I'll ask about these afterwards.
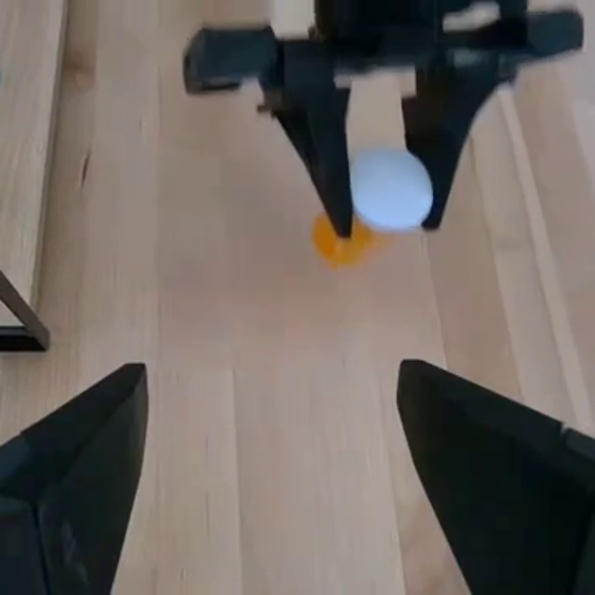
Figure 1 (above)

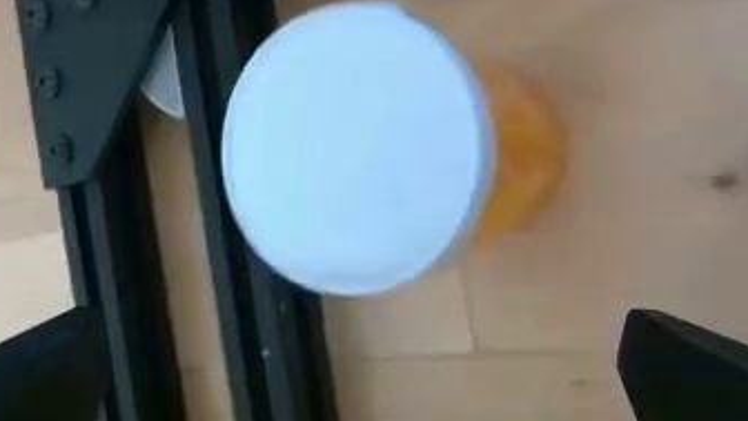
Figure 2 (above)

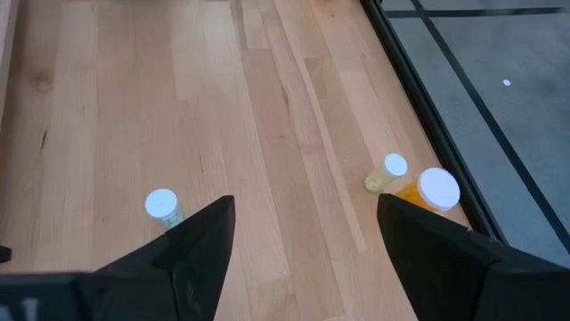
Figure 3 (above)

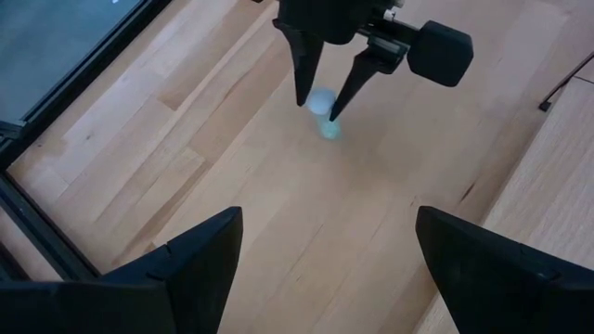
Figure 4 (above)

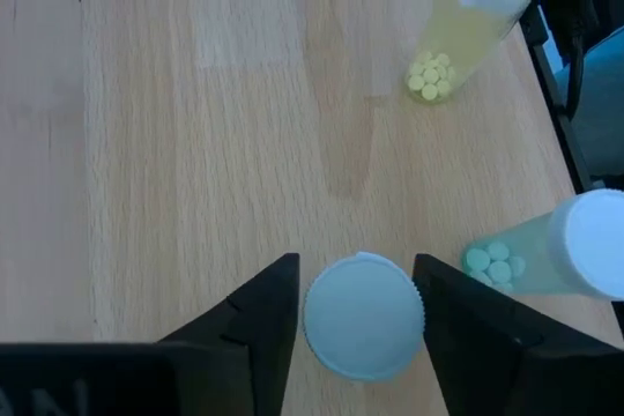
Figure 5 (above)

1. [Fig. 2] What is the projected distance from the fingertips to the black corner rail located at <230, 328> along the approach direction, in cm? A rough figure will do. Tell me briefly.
About 7 cm.
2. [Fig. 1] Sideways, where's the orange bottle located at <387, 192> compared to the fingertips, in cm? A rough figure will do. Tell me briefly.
7 cm to the right, approximately.
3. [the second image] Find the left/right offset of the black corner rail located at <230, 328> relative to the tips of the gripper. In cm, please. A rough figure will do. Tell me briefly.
Roughly 3 cm to the left for the black corner rail located at <230, 328>.
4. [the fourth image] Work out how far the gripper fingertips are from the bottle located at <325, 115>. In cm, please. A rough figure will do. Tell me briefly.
Approximately 19 cm.
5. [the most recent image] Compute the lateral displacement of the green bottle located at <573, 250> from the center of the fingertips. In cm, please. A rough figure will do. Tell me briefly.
5 cm to the right or so.
